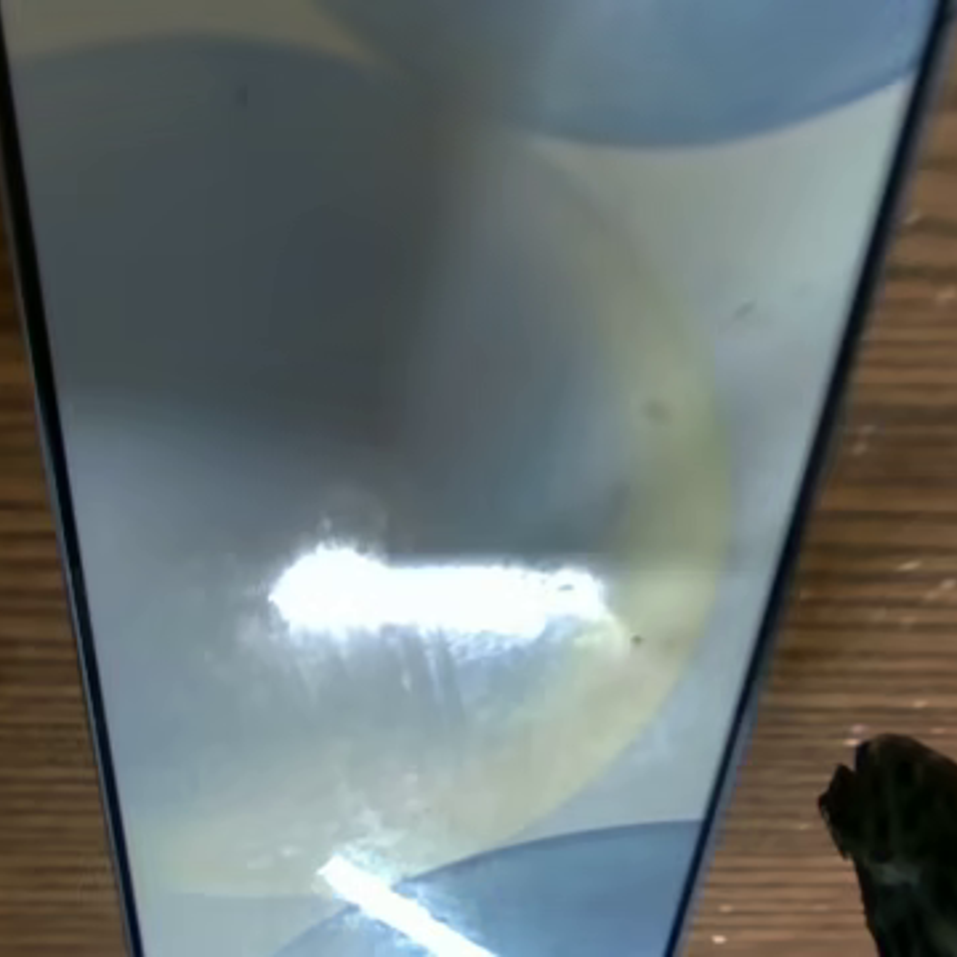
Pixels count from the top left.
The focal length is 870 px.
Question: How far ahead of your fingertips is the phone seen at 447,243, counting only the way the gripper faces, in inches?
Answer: 0.4 in

